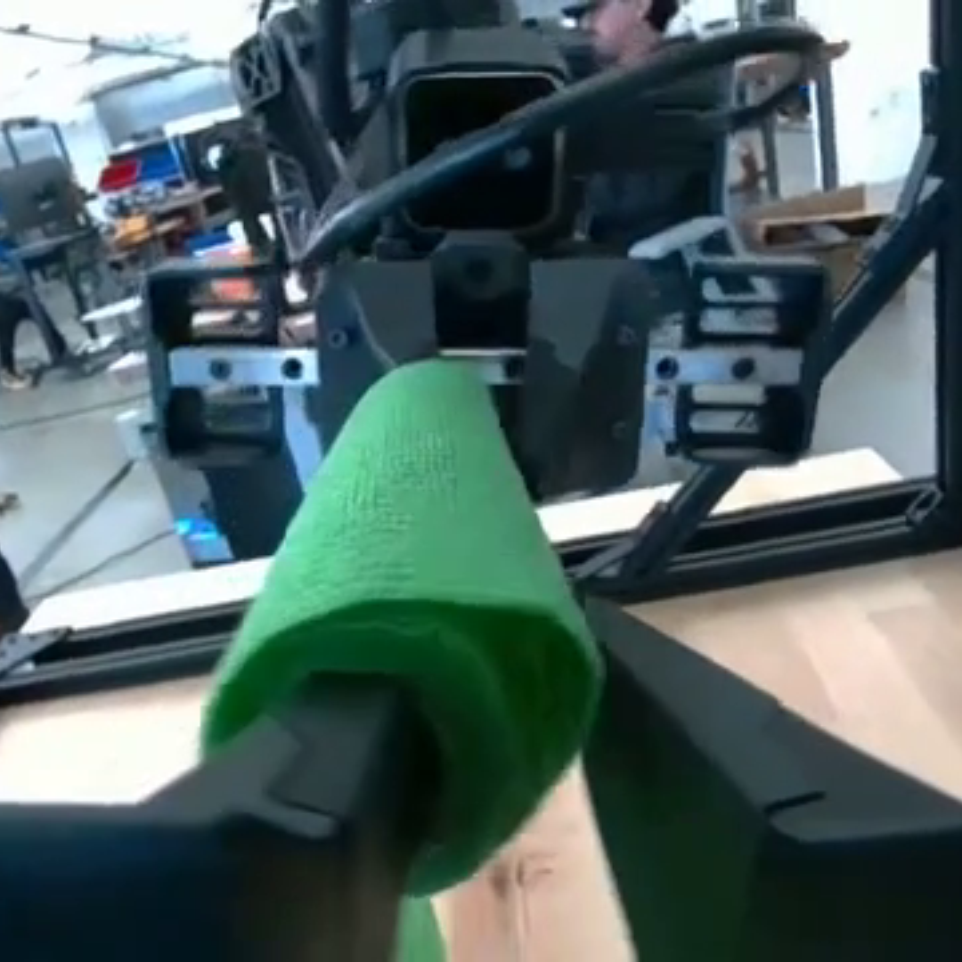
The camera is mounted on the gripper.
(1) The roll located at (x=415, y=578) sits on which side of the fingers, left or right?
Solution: left
